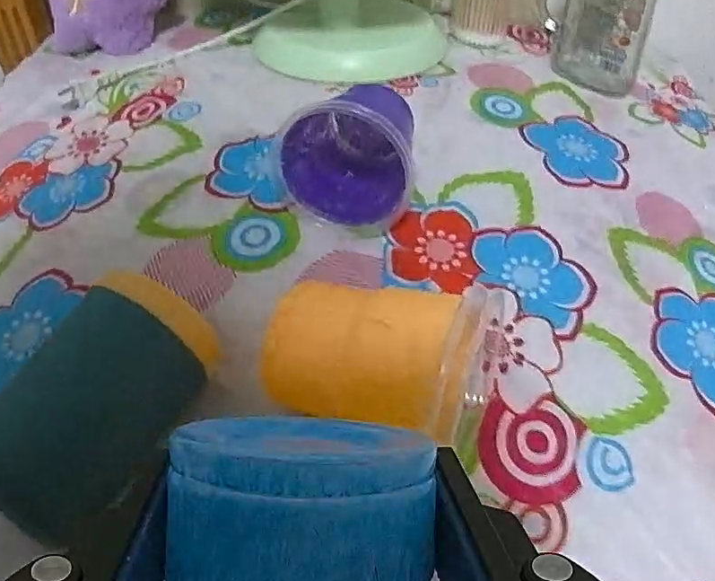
What's the z-distance of the spot at pixel (363, 457) from the camera, in cm? Digits only.
9
Which one is deeper in the image, the spot at pixel (634, 261) or the cotton-swab pot near (480, 4)?
cotton-swab pot near (480, 4)
Checking: how far is the spot at pixel (374, 555) from my camera right now, in cm? Digits only.
8
